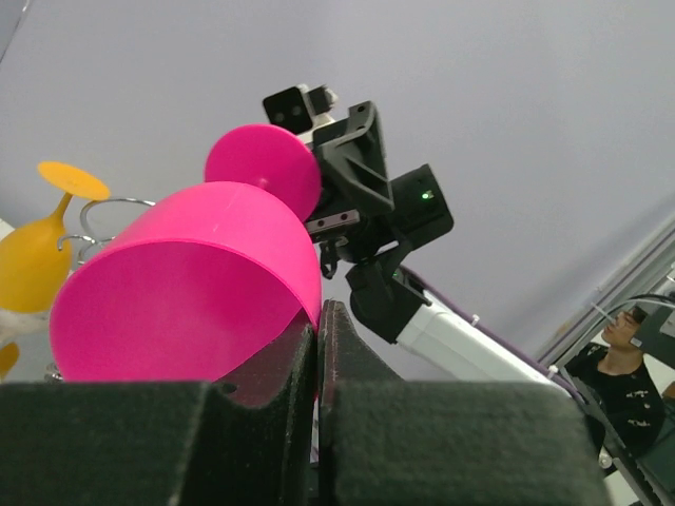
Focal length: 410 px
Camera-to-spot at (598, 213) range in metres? 0.664 metres.
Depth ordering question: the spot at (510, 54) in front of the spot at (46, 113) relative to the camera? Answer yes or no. Yes.
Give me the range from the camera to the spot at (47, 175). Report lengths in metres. 0.441 metres.
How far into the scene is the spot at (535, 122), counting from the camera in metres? 0.634 metres.
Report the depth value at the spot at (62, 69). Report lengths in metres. 0.682 metres.
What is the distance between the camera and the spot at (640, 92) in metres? 0.610 metres.
